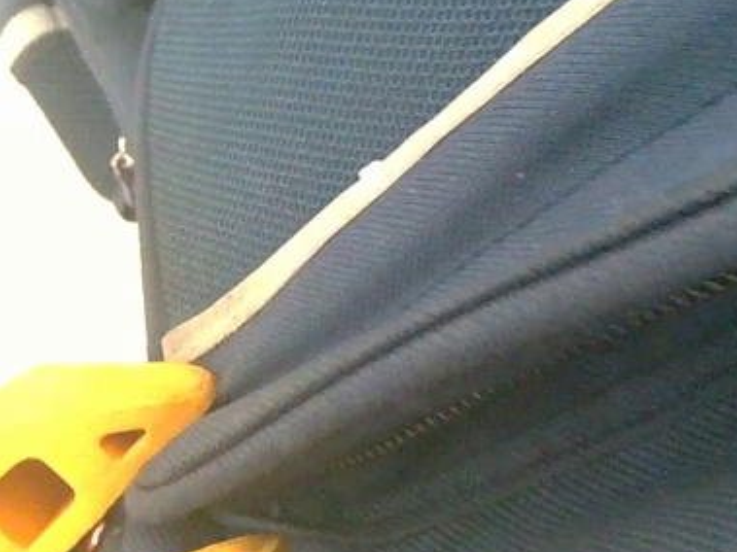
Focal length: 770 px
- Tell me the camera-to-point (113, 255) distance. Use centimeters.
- 38.1cm
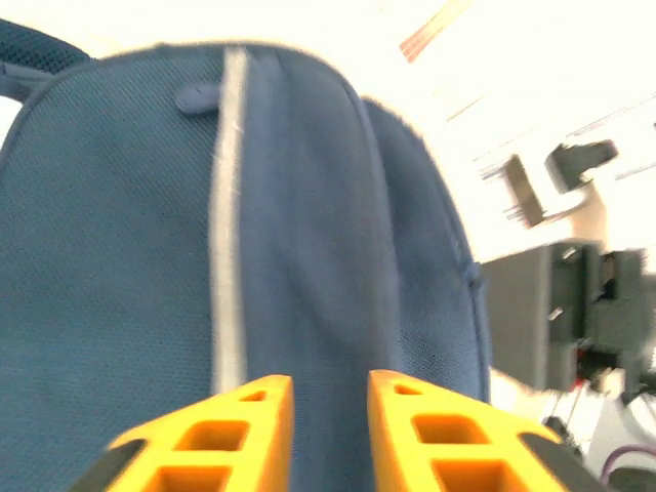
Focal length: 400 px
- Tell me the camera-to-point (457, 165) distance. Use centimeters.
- 53.0cm
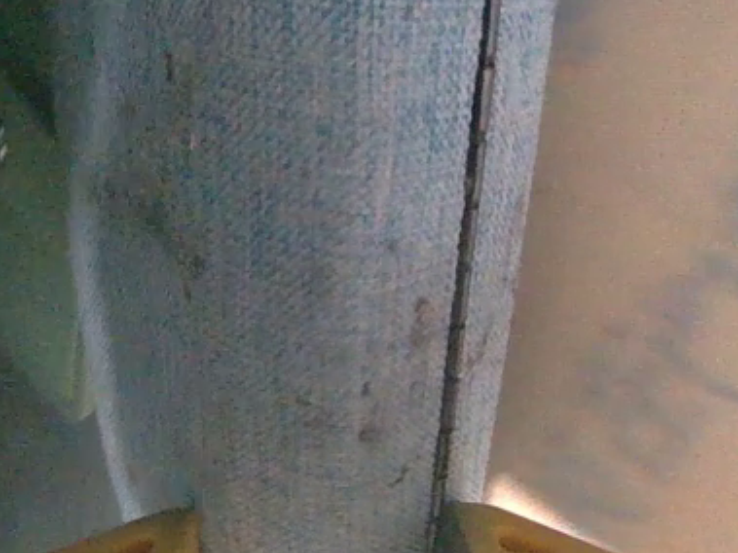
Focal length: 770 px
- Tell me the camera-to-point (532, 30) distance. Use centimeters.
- 7.4cm
